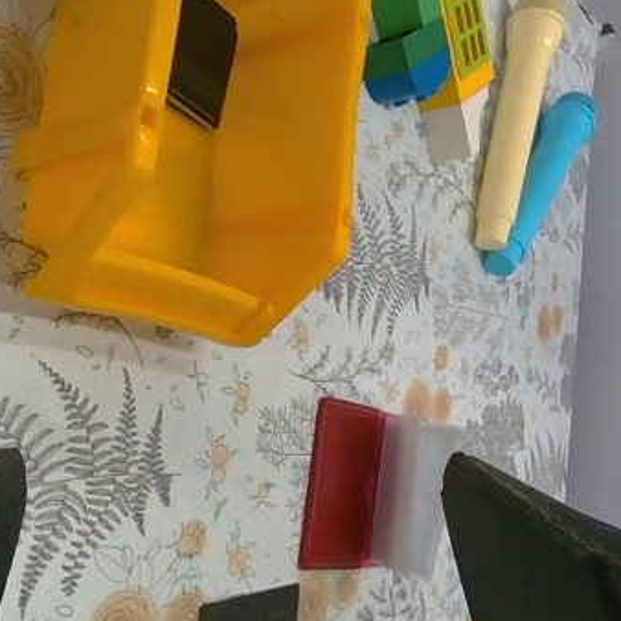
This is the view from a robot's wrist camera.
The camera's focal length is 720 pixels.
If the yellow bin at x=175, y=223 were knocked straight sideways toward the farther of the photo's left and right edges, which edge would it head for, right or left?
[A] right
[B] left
[A] right
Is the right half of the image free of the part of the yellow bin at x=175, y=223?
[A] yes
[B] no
[A] yes
